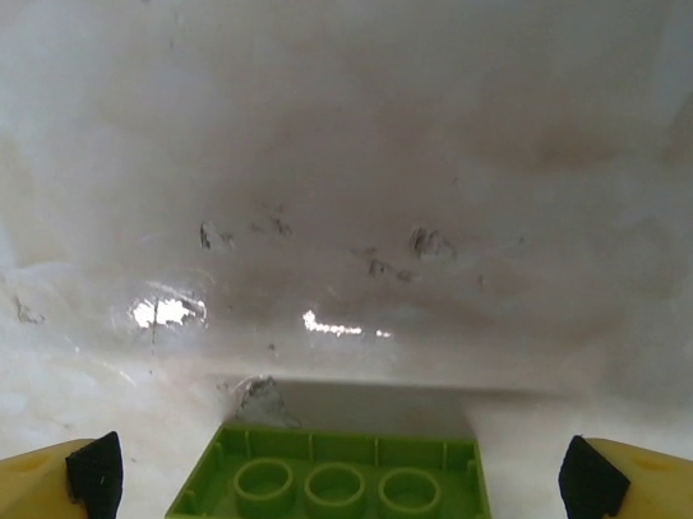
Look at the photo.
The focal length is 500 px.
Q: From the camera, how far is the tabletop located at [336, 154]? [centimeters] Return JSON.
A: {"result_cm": 10.3}
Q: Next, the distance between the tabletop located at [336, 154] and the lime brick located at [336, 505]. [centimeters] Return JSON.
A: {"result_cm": 7.1}
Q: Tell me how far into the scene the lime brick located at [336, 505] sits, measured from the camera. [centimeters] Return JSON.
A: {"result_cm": 9.9}
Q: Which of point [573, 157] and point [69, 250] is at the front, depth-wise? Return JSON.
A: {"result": "point [573, 157]"}
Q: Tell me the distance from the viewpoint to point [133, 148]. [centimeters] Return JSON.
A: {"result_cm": 10.8}
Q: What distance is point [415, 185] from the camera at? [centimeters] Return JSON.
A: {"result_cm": 10.3}
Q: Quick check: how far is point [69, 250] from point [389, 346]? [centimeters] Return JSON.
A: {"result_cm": 7.9}
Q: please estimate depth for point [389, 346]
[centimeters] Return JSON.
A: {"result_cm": 11.3}
